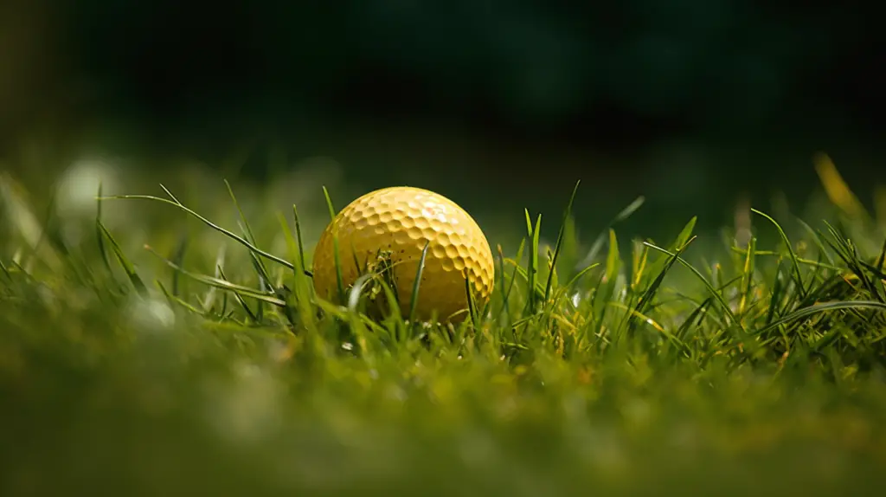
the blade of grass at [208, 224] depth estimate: 0.292 metres
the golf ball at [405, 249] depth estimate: 0.293 metres
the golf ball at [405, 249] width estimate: 0.042 metres
